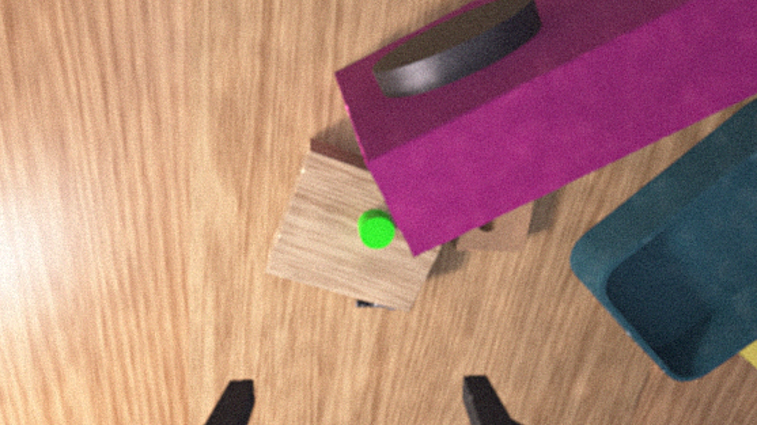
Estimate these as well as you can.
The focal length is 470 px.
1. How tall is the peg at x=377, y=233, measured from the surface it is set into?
approximately 0.012 metres
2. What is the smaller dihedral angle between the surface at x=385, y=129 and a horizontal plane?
approximately 90°
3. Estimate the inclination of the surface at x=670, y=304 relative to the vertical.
approximately 90°
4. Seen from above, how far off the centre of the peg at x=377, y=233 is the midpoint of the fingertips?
approximately 0.022 metres
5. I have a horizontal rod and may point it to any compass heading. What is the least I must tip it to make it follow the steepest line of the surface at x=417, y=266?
approximately 0°
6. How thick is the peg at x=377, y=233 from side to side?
approximately 0.019 metres
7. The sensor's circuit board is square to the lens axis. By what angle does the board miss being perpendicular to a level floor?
approximately 65°
